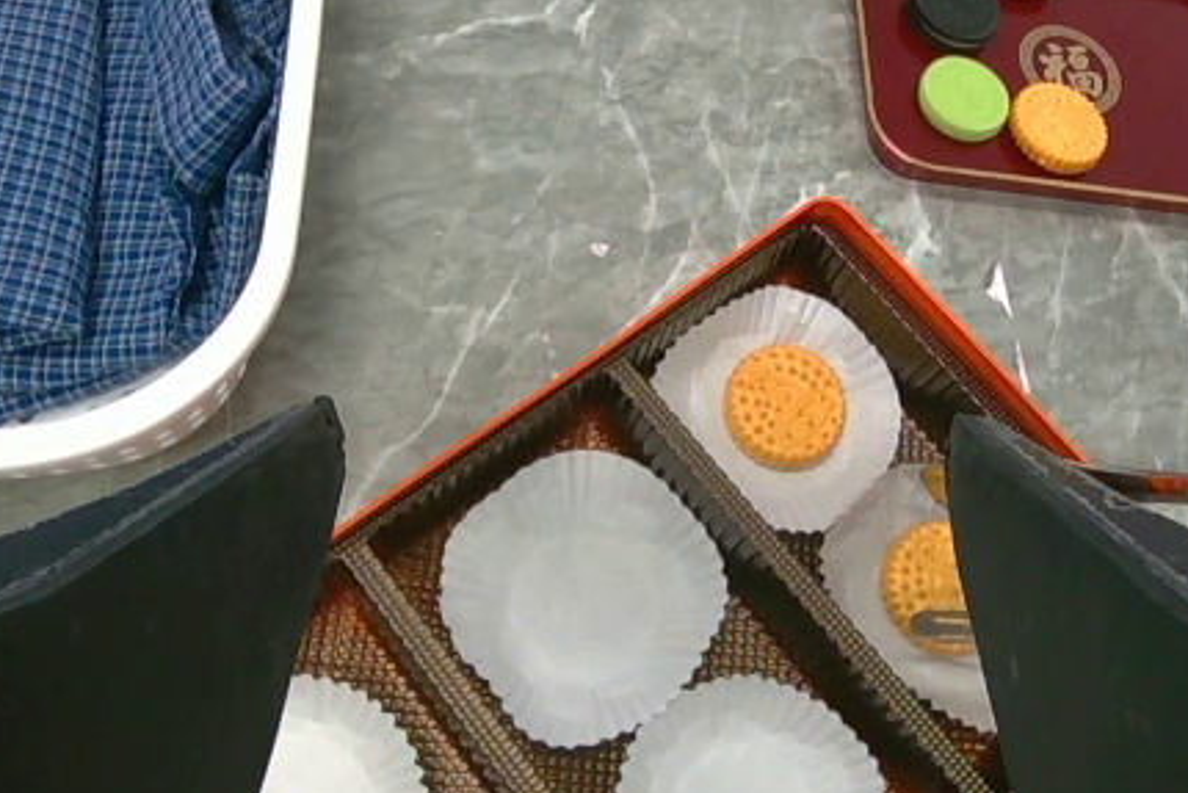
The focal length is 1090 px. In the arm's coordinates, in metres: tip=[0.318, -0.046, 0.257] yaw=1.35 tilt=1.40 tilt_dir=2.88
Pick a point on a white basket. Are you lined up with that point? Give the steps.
White basket: at (299, 53)
Spot straight below the gripper: (510, 706)
Error right in the image ≈ -0.091 m
Error up in the image ≈ 0.186 m
Image right, in the arm's axes = (cos(yaw), sin(yaw)) = (cos(1.35), sin(1.35)) = (0.219, 0.976)
Image up, in the arm's axes = (-sin(yaw), cos(yaw)) = (-0.976, 0.219)
Move = error right * image right + error up * image up = -0.091 * (0.219, 0.976) + 0.186 * (-0.976, 0.219) = (-0.201, -0.048) m
Target = tip + move = (0.318, -0.046) + (-0.201, -0.048) = (0.117, -0.094) m
Distance to move = sqrt((-0.201)^2 + (-0.048)^2) = 0.207 m
Lined up (within 0.02 m)? 0.207 >= 0.02, so no
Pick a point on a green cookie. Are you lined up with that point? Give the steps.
Green cookie: at (965, 98)
Spot straight below the gripper: (510, 706)
Error right in the image ≈ 0.187 m
Error up in the image ≈ 0.279 m
Image right, in the arm's axes = (cos(yaw), sin(yaw)) = (cos(1.35), sin(1.35)) = (0.219, 0.976)
Image up, in the arm's axes = (-sin(yaw), cos(yaw)) = (-0.976, 0.219)
Move = error right * image right + error up * image up = 0.187 * (0.219, 0.976) + 0.279 * (-0.976, 0.219) = (-0.231, 0.244) m
Target = tip + move = (0.318, -0.046) + (-0.231, 0.244) = (0.087, 0.198) m
Distance to move = sqrt((-0.231)^2 + 0.244^2) = 0.336 m
Lined up (within 0.02 m)? 0.336 >= 0.02, so no
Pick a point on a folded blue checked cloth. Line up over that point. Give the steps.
Folded blue checked cloth: at (1, 109)
Spot straight below the gripper: (510, 706)
Error right in the image ≈ -0.189 m
Error up in the image ≈ 0.175 m
Image right, in the arm's axes = (cos(yaw), sin(yaw)) = (cos(1.35), sin(1.35)) = (0.219, 0.976)
Image up, in the arm's axes = (-sin(yaw), cos(yaw)) = (-0.976, 0.219)
Move = error right * image right + error up * image up = -0.189 * (0.219, 0.976) + 0.175 * (-0.976, 0.219) = (-0.212, -0.146) m
Target = tip + move = (0.318, -0.046) + (-0.212, -0.146) = (0.106, -0.192) m
Distance to move = sqrt((-0.212)^2 + (-0.146)^2) = 0.257 m
Lined up already (within 0.02 m)? 0.257 >= 0.02, so no
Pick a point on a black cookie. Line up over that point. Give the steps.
Black cookie: at (957, 9)
Spot straight below the gripper: (510, 706)
Error right in the image ≈ 0.187 m
Error up in the image ≈ 0.331 m
Image right, in the arm's axes = (cos(yaw), sin(yaw)) = (cos(1.35), sin(1.35)) = (0.219, 0.976)
Image up, in the arm's axes = (-sin(yaw), cos(yaw)) = (-0.976, 0.219)
Move = error right * image right + error up * image up = 0.187 * (0.219, 0.976) + 0.331 * (-0.976, 0.219) = (-0.282, 0.255) m
Target = tip + move = (0.318, -0.046) + (-0.282, 0.255) = (0.036, 0.209) m
Distance to move = sqrt((-0.282)^2 + 0.255^2) = 0.380 m
Lined up already (within 0.02 m)? 0.380 >= 0.02, so no
